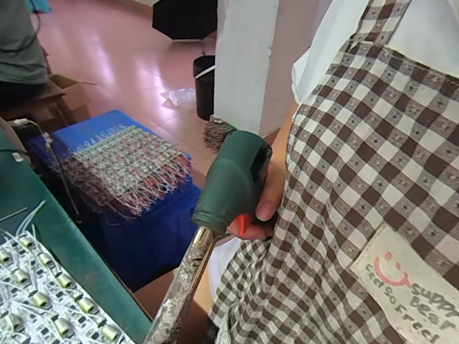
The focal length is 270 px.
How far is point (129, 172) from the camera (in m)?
0.792
